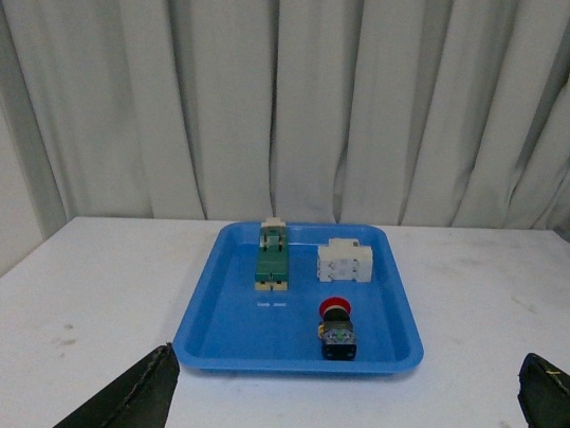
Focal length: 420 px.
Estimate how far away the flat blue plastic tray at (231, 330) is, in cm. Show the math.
Actual size ≈ 26.0 cm
Edge pixels: (193, 296), (407, 302)
Size in the image = sqrt((407 - 193)^2 + (302 - 296)^2) = 214 px
Depth = focal length * actual size / size in the image = 420 * 26.0 / 214 = 51.0 cm
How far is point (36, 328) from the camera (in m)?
0.52
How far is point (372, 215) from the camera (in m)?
0.74
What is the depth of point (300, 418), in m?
0.41
